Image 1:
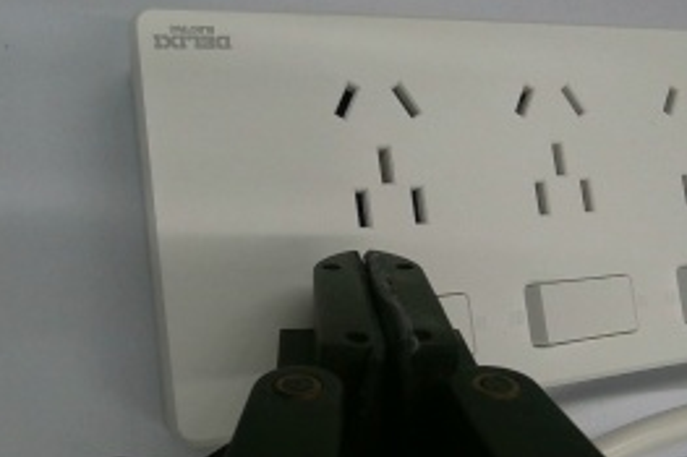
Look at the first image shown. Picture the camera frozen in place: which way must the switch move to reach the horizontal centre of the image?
Left

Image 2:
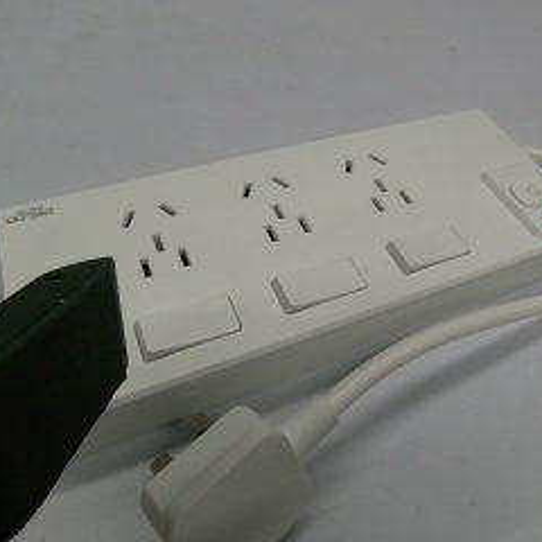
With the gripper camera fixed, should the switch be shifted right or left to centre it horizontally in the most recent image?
Right

